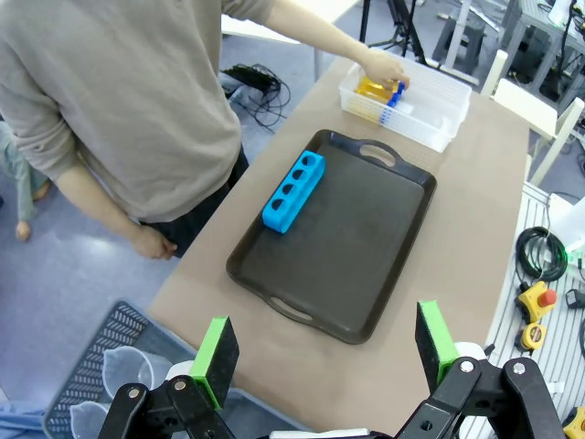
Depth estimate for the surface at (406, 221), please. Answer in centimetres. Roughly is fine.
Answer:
around 64 centimetres
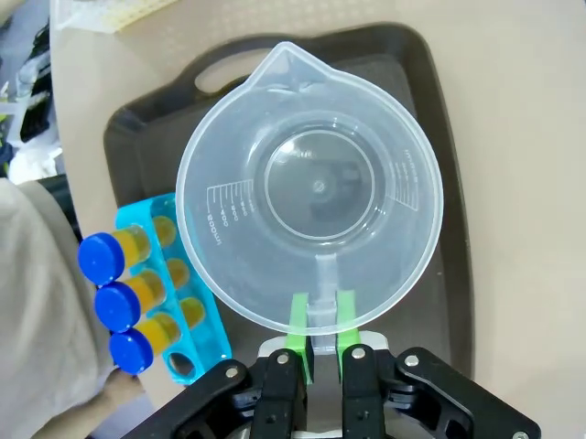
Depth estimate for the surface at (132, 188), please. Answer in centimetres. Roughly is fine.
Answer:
around 28 centimetres
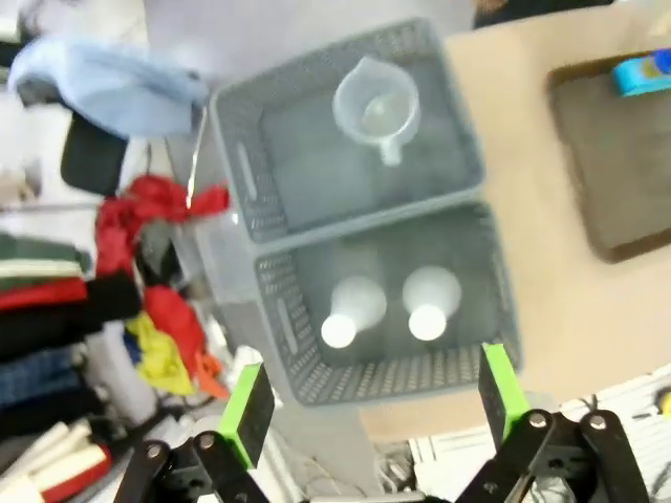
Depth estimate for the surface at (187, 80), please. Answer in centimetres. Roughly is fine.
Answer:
around 132 centimetres
